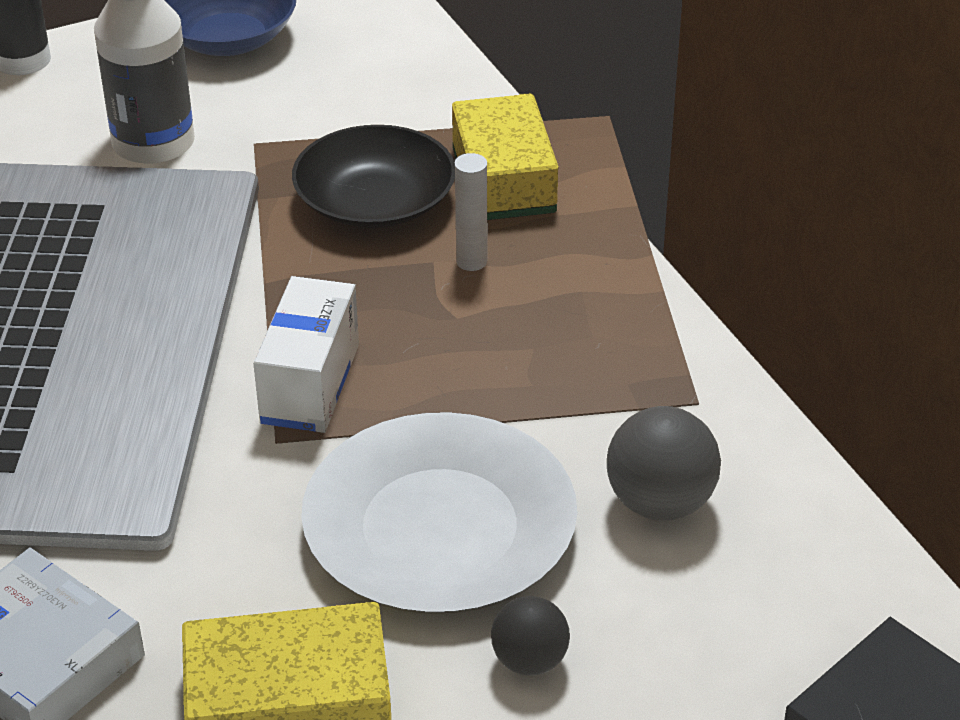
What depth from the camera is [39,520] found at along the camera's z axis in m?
1.134

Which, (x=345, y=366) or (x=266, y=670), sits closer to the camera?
(x=266, y=670)

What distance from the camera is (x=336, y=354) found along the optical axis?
1.206 m

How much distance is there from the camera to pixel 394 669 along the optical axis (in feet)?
3.503

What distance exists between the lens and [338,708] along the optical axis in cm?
100.9

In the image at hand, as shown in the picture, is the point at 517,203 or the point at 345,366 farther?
the point at 517,203

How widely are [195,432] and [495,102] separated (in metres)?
0.362

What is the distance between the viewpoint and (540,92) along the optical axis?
263.6 centimetres

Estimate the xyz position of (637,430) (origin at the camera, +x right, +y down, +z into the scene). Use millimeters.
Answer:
(90, 40, 1118)

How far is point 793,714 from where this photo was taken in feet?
3.348

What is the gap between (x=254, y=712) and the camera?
1.004m

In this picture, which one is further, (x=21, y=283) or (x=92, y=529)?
(x=21, y=283)

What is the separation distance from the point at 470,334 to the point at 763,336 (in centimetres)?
69.0

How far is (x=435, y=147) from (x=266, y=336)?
0.261 metres

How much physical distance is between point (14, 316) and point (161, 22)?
240mm

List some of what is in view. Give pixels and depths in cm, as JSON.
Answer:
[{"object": "ball", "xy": [663, 463], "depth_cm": 110.6}, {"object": "bowl", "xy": [373, 175], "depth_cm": 139.8}]

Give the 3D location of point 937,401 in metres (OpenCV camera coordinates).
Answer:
(0.387, 0.035, 1.649)

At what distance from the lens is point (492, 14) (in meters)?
2.784
